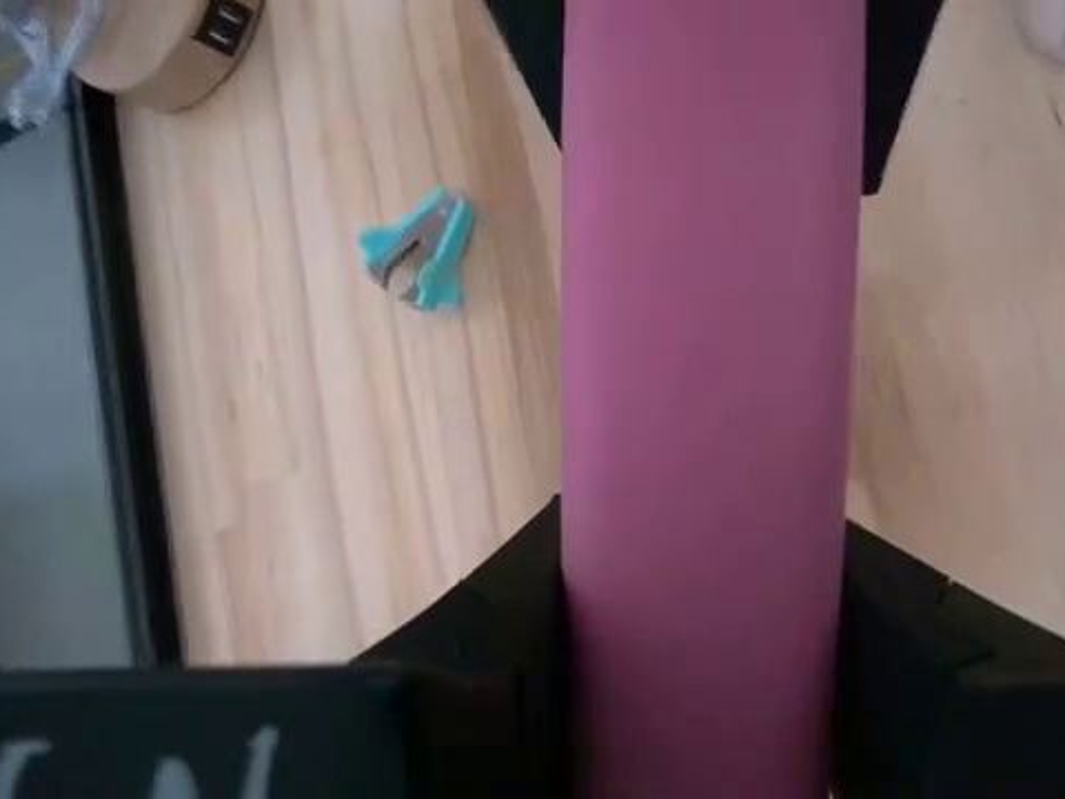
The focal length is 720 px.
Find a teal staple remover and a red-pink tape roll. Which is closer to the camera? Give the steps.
Teal staple remover: pixel (420, 245), depth ≈ 33.7 cm
Red-pink tape roll: pixel (711, 81), depth ≈ 7.1 cm
Compare the depths: 7.1 < 33.7
Answer: red-pink tape roll
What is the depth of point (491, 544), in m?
0.33
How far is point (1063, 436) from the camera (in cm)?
24.3
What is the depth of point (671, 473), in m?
0.07
